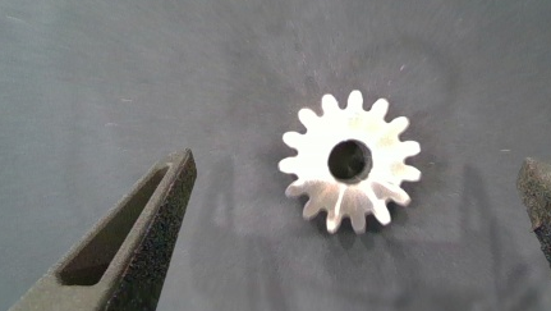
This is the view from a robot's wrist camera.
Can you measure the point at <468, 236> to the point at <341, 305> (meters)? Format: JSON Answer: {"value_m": 0.062}
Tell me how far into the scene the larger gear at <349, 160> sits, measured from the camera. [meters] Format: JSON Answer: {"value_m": 0.150}
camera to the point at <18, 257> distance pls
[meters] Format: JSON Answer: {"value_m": 0.185}
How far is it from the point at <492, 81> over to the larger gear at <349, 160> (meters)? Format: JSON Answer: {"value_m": 0.073}
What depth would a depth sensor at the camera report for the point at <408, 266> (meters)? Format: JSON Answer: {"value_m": 0.170}
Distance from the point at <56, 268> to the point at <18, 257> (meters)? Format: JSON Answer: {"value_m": 0.123}
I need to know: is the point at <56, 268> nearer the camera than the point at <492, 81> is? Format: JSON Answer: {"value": true}
